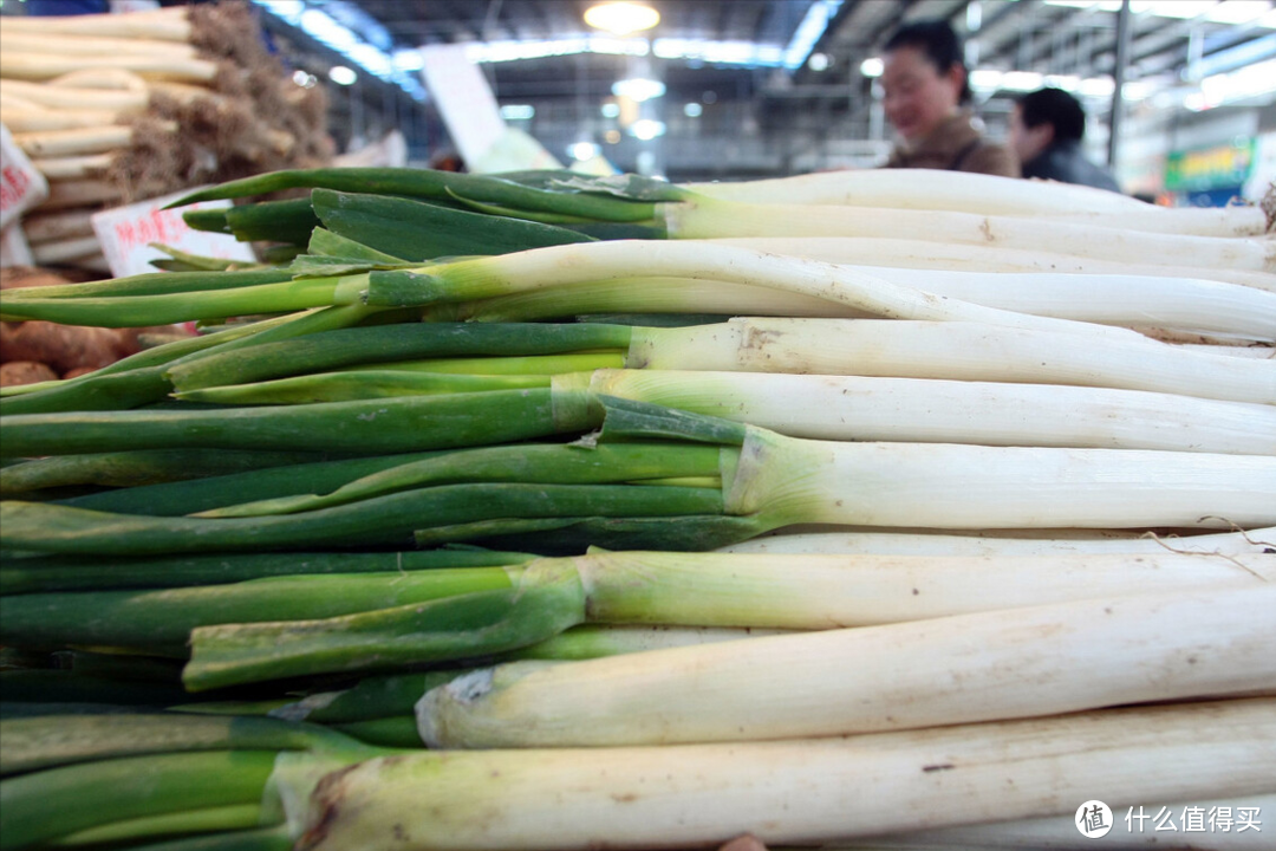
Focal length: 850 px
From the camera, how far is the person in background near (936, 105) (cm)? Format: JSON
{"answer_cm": 192.8}

